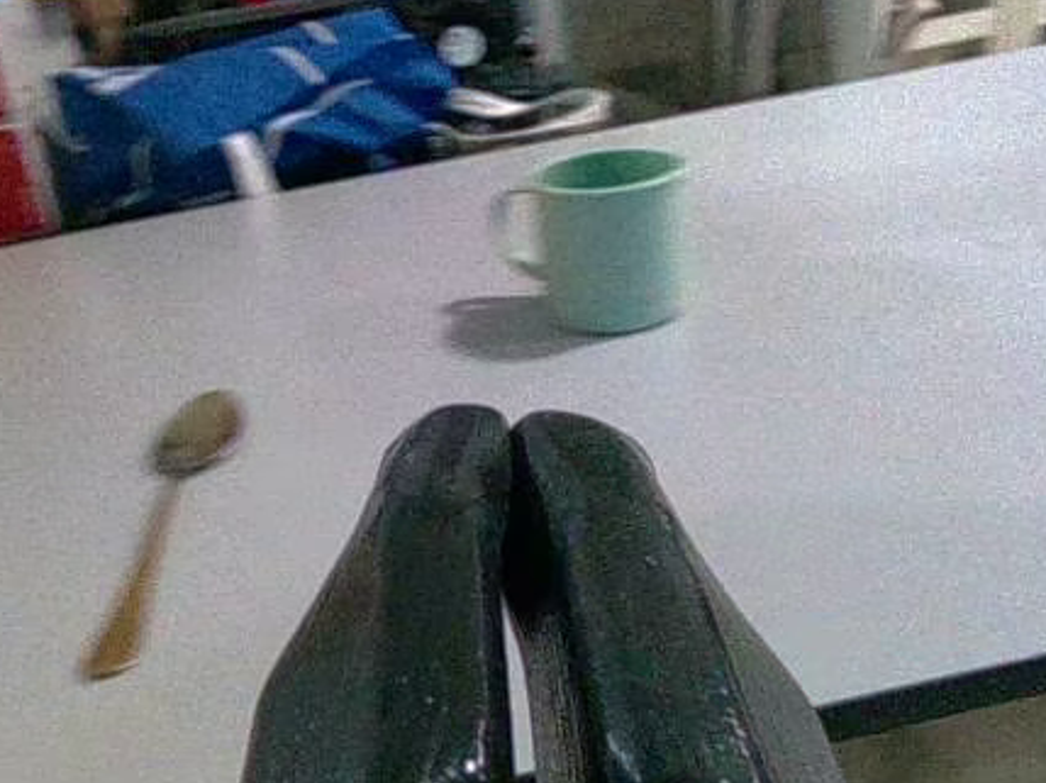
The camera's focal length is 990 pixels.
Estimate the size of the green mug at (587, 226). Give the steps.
Actual size ≈ 9.9 cm
Edge pixels: (587, 154), (587, 330)
Size in the image = 330 - 154 = 176 px
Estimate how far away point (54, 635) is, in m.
0.36
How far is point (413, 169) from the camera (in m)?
0.89
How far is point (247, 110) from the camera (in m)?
0.88
